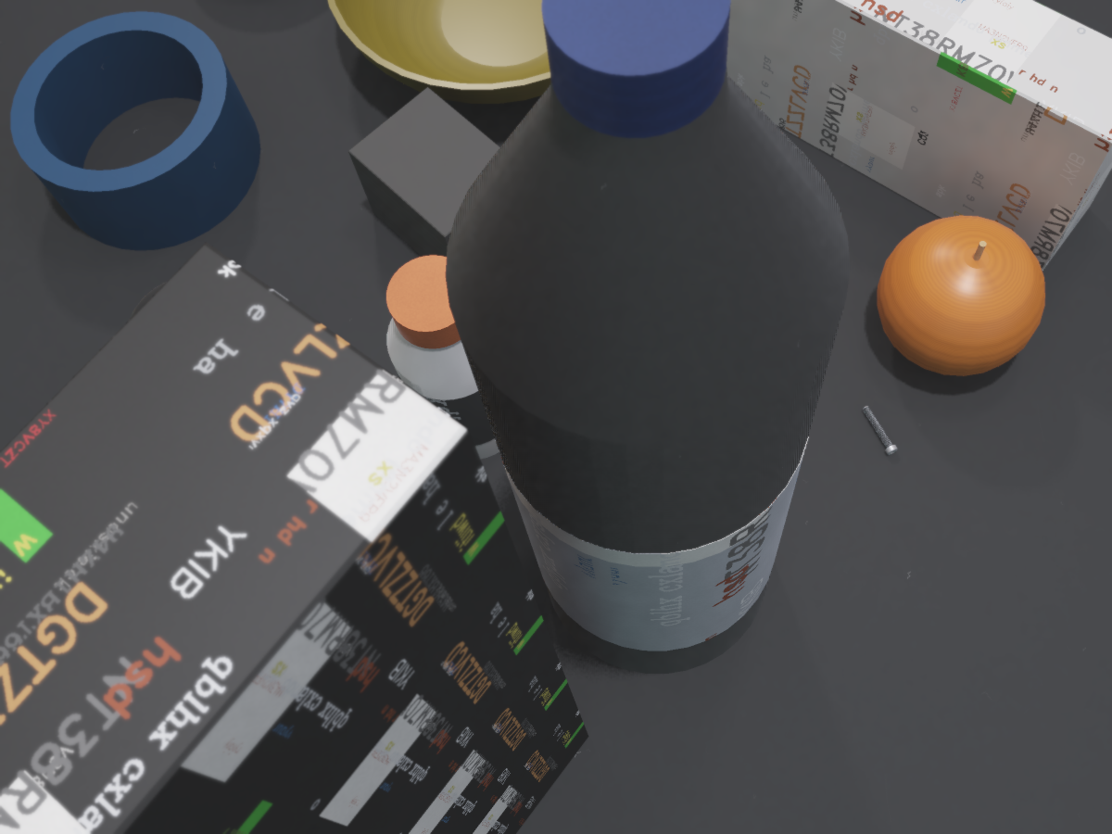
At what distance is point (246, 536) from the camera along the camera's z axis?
0.576 ft

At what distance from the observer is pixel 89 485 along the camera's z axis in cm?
18.1

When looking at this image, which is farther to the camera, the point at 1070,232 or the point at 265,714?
the point at 1070,232

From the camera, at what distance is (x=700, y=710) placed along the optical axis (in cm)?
45.2

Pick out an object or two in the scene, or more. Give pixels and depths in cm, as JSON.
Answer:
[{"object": "bolt", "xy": [879, 431], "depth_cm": 48.6}]

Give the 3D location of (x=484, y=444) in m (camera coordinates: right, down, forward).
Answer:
(-0.029, 0.011, 0.487)

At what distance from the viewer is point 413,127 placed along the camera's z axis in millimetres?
511

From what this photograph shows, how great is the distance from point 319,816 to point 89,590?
0.08 meters

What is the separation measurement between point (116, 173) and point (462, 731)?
335mm

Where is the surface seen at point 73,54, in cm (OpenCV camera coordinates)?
(-21.8, -16.4, 54.6)

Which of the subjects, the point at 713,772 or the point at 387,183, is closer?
the point at 713,772

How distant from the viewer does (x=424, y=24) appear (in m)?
0.59

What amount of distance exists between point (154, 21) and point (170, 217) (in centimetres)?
9.1

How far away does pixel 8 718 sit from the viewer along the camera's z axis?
16.8 cm

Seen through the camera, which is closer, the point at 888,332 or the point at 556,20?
the point at 556,20

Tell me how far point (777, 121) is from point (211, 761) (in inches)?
17.57

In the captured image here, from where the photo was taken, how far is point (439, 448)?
179 millimetres

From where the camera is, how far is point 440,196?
0.50m
